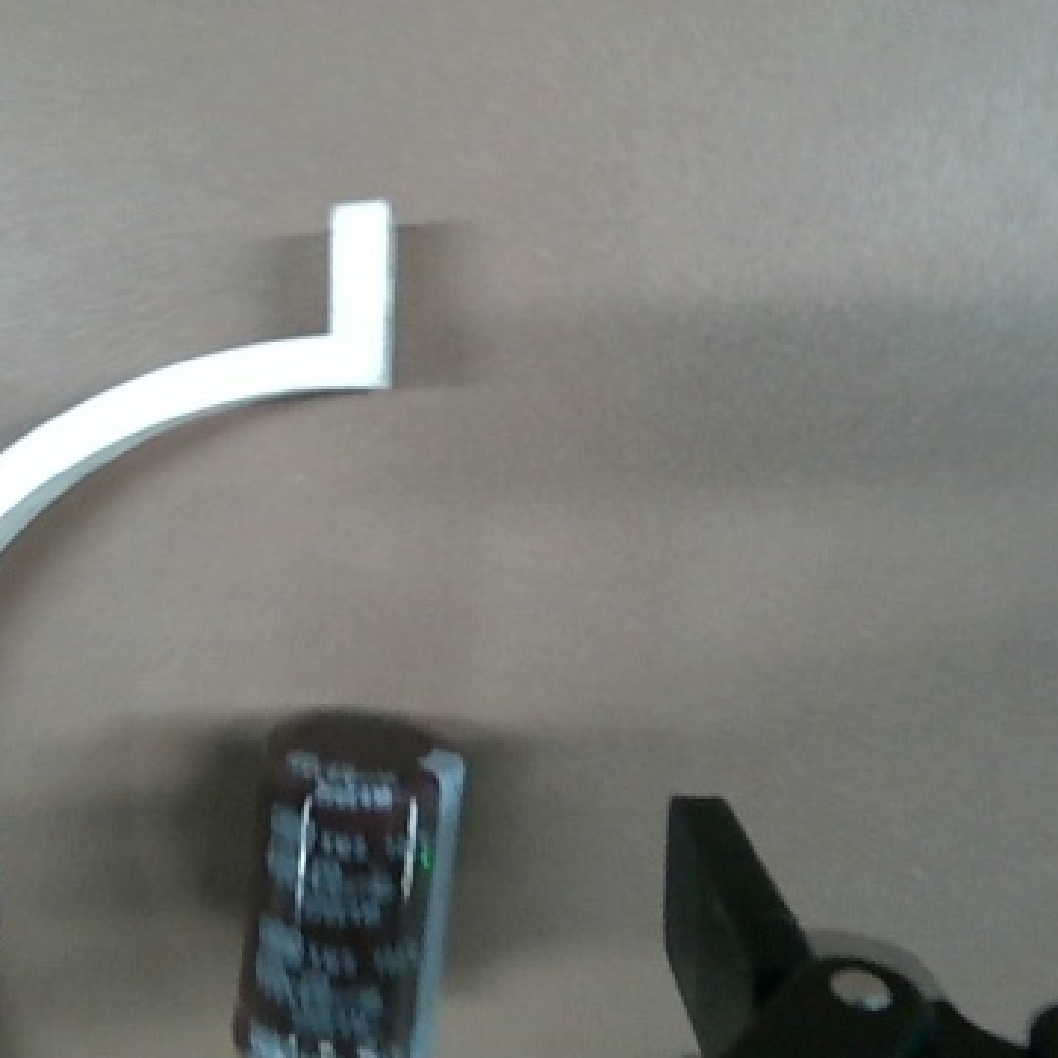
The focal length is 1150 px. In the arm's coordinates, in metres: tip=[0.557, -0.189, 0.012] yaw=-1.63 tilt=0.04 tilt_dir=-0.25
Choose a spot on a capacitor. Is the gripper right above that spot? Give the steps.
Capacitor: at (349, 906)
Going straight down, the gripper lands at: (329, 857)
Error right in the picture ≈ 0.003 m
Error up in the picture ≈ -0.003 m
Picture right, in the arm's axes = (cos(yaw), sin(yaw)) = (cos(-1.63), sin(-1.63)) = (-0.059, -0.998)
Picture up, in the arm's axes = (-sin(yaw), cos(yaw)) = (0.998, -0.059)
Move = error right × picture right + error up × picture up = 0.003 × (-0.059, -0.998) + (-0.003) × (0.998, -0.059) = (-0.003, -0.003) m
New position = tip + move = (0.557, -0.189) + (-0.003, -0.003) = (0.554, -0.192) m
Distance to move = √((-0.003)² + (-0.003)²) = 0.004 m
Lined up (within 0.02 m)? 0.004 < 0.02, so yes
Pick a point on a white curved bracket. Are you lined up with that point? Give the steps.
White curved bracket: at (39, 505)
Going straight down, the gripper lands at: (329, 857)
Error right in the picture ≈ -0.043 m
Error up in the picture ≈ 0.051 m
Picture right, in the arm's axes = (cos(yaw), sin(yaw)) = (cos(-1.63), sin(-1.63)) = (-0.059, -0.998)
Picture up, in the arm's axes = (-sin(yaw), cos(yaw)) = (0.998, -0.059)
Move = error right × picture right + error up × picture up = -0.043 × (-0.059, -0.998) + 0.051 × (0.998, -0.059) = (0.053, 0.040) m
New position = tip + move = (0.557, -0.189) + (0.053, 0.040) = (0.610, -0.149) m
Distance to move = √(0.053² + 0.040²) = 0.066 m
Lined up (within 0.02 m)? 0.066 ≥ 0.02, so no
